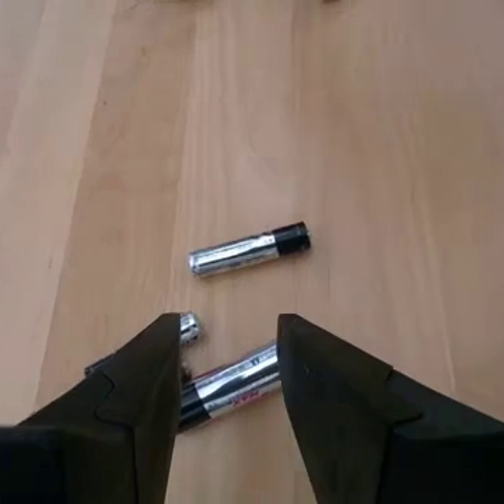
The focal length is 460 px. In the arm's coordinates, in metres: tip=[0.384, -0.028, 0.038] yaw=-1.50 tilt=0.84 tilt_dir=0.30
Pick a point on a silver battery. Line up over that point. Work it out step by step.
Silver battery: pixel (231, 384)
Spot straight below the gripper: (258, 369)
Gap right in the image: about -0.008 m
Gap up in the image: about -0.004 m
Image right, in the arm's axes = (cos(yaw), sin(yaw)) = (cos(-1.50), sin(-1.50)) = (0.071, -0.997)
Image up, in the arm's axes = (-sin(yaw), cos(yaw)) = (0.997, 0.071)
Move = gap right * image right + gap up * image up = -0.008 * (0.071, -0.997) + (-0.004) * (0.997, 0.071) = (-0.005, 0.008) m
New position = tip + move = (0.384, -0.028) + (-0.005, 0.008) = (0.379, -0.020) m
Distance to move = sqrt((-0.005)^2 + 0.008^2) = 0.009 m
Lined up already (within 0.02 m)? 0.009 < 0.02, so yes
